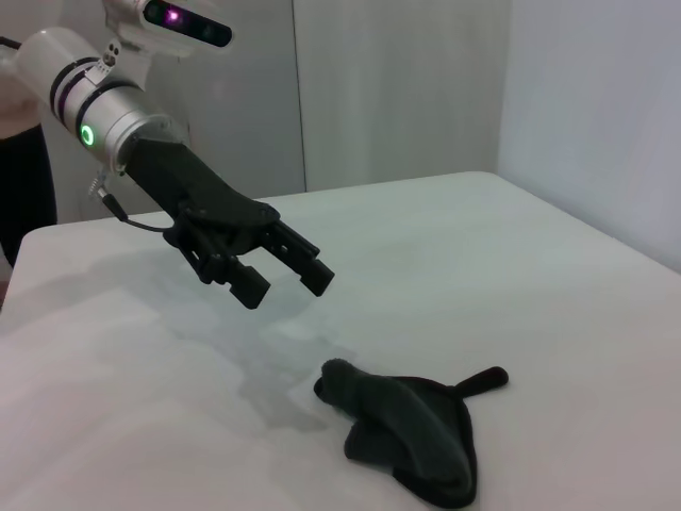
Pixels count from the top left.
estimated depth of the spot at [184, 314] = 0.552 m
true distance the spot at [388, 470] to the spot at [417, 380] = 0.080 m
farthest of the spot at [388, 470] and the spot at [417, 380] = The spot at [417, 380]
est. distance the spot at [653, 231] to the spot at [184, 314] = 0.459 m
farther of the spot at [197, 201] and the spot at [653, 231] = The spot at [653, 231]
